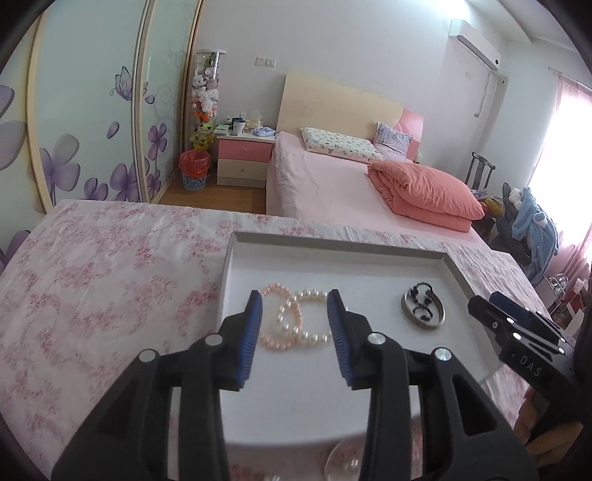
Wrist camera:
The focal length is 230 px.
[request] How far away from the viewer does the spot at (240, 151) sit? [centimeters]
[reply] About 167.4 cm.
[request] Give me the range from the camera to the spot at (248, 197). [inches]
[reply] About 69.8 in.
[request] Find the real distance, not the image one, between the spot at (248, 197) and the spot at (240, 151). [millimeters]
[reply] About 386 mm.
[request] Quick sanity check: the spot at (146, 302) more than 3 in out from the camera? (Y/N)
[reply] Y.
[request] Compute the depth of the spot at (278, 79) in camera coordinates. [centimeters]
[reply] About 161.6 cm.
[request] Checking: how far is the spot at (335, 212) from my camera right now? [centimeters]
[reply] About 101.4 cm.
